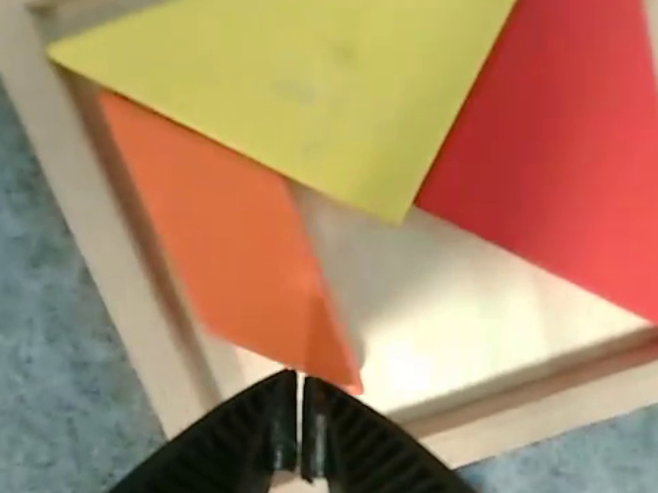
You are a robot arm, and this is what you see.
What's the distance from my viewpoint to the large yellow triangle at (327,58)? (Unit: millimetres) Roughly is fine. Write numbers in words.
One hundred nine millimetres

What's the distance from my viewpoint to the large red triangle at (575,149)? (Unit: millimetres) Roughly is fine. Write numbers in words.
One hundred fifteen millimetres

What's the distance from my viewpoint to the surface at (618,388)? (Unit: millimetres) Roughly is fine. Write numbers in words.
One hundred twenty-eight millimetres

